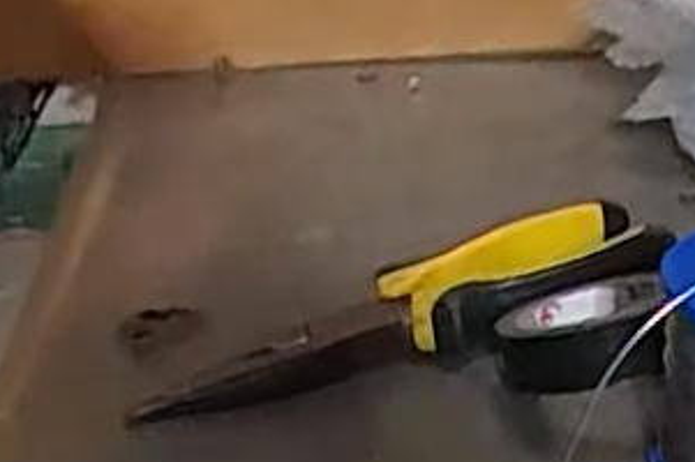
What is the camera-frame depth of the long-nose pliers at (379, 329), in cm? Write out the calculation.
Opposite edges: (127, 422), (652, 225)
True size parallel to the image plane ≈ 18.5 cm
Size in pixels = √((652 - 127)² + (422 - 225)²) = 561 px
Focal length ≈ 1310 px
Depth = focal length × true size / size in pixels = 1310 × 18.5 / 561 = 43.2 cm
